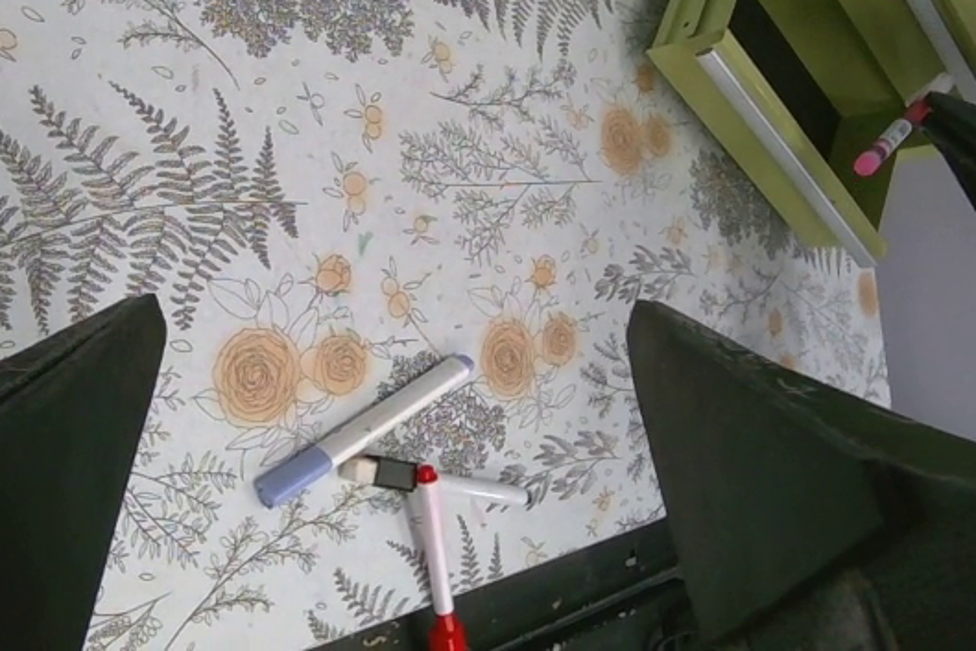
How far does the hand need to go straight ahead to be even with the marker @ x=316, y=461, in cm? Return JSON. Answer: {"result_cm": 5}
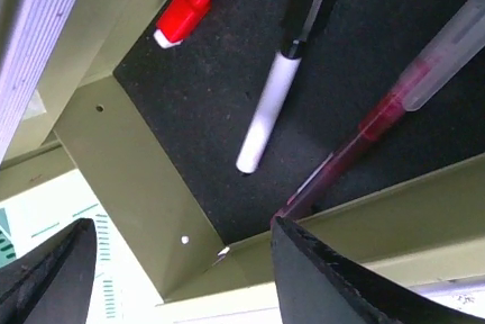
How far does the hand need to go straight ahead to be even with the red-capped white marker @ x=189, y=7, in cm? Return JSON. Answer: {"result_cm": 10}
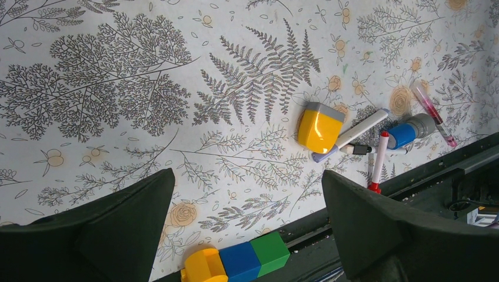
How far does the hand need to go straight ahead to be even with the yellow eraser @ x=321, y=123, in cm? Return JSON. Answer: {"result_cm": 11}
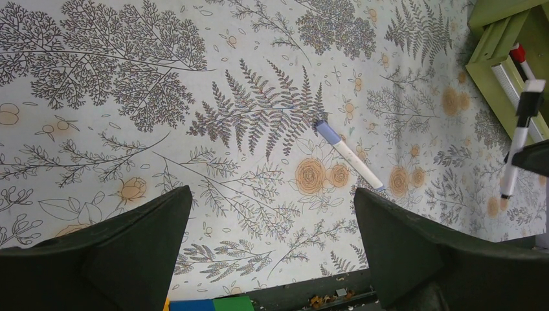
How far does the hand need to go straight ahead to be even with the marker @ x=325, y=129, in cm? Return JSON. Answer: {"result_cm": 14}
